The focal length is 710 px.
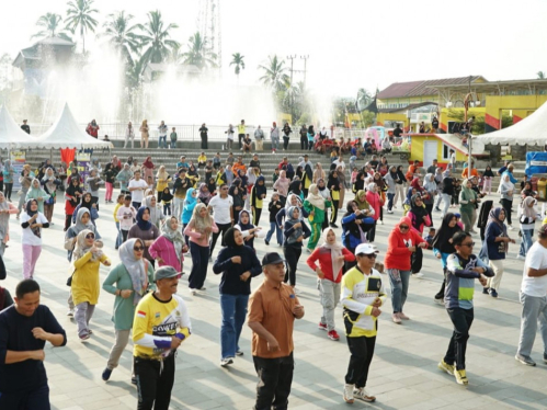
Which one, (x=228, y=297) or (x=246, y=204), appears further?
(x=246, y=204)

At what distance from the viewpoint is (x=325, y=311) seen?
924 centimetres

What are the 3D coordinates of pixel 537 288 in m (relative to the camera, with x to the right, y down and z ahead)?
(2.94, 0.94, 8.11)

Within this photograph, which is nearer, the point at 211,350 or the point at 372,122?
the point at 211,350

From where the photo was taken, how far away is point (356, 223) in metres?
10.6

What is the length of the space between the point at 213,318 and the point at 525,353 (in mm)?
4128

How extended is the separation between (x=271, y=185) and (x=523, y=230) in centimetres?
1912

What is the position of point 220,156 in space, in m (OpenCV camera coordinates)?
(-2.63, -2.44, 35.57)

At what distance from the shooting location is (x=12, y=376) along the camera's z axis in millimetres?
4599

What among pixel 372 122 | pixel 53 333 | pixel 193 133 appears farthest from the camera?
pixel 372 122

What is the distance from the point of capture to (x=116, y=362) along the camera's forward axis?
7.28 metres

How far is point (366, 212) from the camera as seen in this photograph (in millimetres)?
11300

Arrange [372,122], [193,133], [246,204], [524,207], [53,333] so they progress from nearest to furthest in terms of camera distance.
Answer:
1. [53,333]
2. [524,207]
3. [246,204]
4. [193,133]
5. [372,122]

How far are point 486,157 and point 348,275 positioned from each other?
32.0 metres

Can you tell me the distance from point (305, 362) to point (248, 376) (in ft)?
2.81

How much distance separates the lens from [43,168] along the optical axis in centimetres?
2718

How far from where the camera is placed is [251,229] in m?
9.94

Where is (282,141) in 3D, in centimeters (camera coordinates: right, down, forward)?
(49, -358, 4058)

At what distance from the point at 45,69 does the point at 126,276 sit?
75.8m

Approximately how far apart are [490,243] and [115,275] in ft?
20.4

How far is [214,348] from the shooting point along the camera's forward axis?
866cm

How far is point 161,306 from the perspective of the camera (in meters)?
5.53

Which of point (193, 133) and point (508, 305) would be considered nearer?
point (508, 305)
